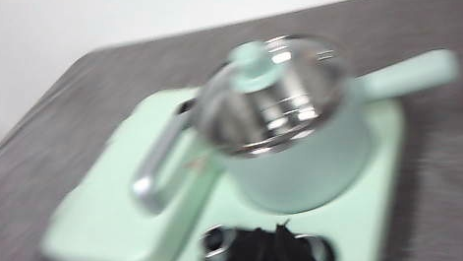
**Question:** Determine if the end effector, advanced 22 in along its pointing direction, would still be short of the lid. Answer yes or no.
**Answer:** no

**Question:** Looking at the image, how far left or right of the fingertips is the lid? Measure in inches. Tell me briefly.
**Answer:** About 0.3 in to the right, I think.

